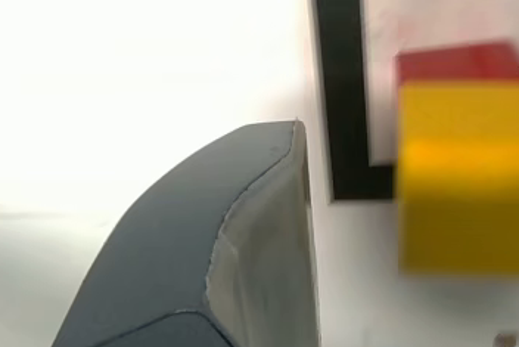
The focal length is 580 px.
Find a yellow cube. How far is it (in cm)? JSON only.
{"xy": [488, 149], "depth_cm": 13.5}
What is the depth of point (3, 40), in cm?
22.4
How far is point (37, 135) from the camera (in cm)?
24.4
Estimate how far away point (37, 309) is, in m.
0.295
